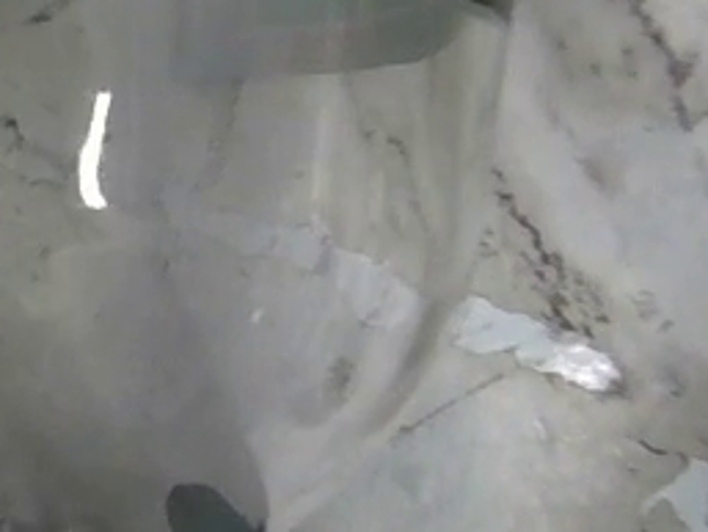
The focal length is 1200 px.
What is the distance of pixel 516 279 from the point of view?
0.157m

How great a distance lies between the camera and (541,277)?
15.7 centimetres

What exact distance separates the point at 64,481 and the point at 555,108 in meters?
0.079

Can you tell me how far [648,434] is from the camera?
0.159m

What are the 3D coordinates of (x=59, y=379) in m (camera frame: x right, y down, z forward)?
(-0.026, 0.010, 0.105)

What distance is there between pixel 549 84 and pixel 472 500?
0.052 meters

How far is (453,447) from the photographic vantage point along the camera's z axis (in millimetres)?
158

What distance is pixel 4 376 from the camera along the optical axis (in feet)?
0.339

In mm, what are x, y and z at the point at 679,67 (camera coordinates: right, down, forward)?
(37, -23, 157)

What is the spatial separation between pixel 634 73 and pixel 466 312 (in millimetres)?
34

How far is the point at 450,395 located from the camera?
0.516ft

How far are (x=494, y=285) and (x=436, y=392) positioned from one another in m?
0.015

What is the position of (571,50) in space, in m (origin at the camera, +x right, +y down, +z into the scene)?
(0.024, -0.025, 0.156)

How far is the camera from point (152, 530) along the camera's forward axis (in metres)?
0.114

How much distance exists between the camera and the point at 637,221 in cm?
15.7

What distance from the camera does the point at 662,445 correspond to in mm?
159
